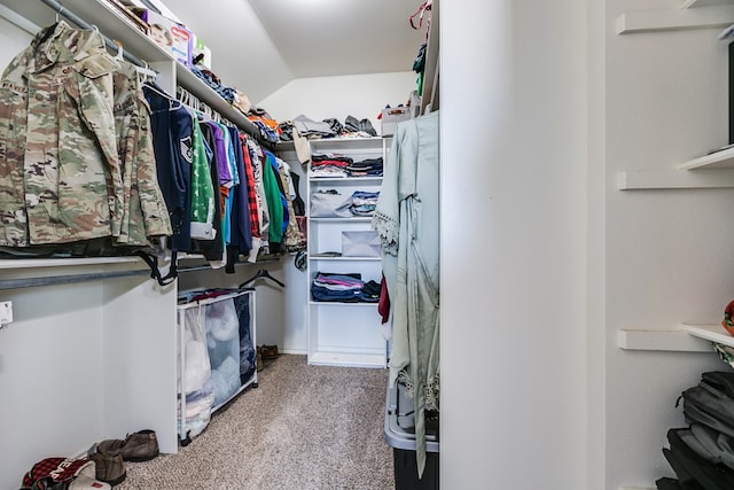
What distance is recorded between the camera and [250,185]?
187 centimetres

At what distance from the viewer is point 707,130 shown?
729 mm

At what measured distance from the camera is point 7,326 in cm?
115

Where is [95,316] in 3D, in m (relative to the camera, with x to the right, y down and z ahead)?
(-1.28, 0.34, 1.51)

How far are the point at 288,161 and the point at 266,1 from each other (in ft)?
4.11

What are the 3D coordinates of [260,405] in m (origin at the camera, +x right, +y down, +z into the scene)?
(-0.65, 0.98, 1.95)

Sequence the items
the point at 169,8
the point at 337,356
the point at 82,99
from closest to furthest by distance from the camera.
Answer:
the point at 82,99 < the point at 169,8 < the point at 337,356

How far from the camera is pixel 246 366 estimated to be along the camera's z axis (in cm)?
213

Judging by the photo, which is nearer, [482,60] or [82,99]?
[482,60]

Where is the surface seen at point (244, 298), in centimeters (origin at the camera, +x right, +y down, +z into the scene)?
(-82, 36, 215)

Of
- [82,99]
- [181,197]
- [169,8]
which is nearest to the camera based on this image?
[82,99]

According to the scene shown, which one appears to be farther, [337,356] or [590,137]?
[337,356]

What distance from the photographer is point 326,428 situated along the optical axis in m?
1.70

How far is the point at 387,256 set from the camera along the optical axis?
1.03 m

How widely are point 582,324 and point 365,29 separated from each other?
88.5 inches

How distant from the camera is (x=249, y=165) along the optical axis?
73.9 inches

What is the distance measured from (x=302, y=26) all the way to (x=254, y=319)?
2021 mm

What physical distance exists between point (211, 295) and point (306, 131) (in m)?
1.54

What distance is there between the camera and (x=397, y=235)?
990mm

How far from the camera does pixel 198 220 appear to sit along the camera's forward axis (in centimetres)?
143

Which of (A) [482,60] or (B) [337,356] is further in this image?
(B) [337,356]

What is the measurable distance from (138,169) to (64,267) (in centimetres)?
59

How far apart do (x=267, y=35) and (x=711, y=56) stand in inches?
92.1
